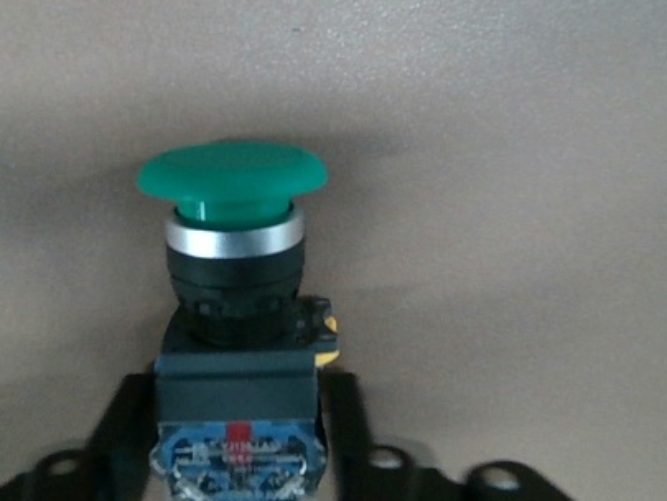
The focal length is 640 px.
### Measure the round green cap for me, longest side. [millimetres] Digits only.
39

